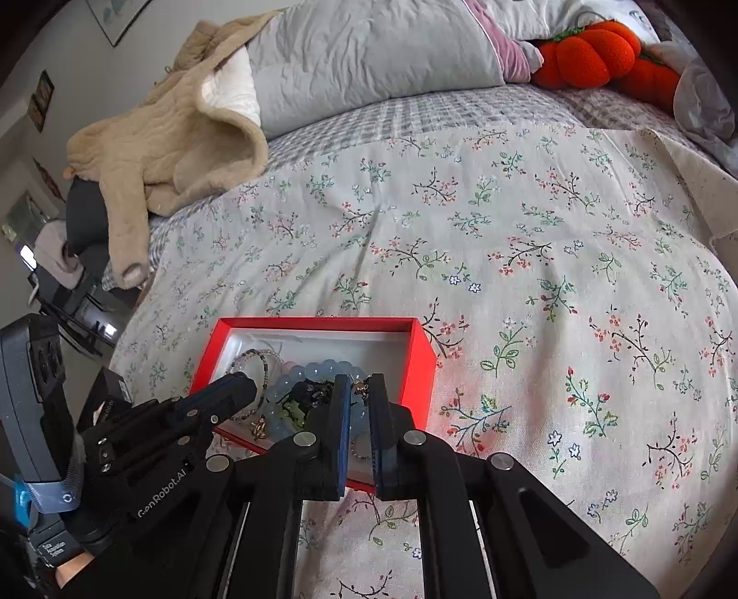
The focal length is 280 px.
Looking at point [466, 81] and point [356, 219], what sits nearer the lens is point [356, 219].
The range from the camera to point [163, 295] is 0.454 m.
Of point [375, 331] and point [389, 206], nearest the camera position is point [375, 331].
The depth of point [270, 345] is 0.215 m.
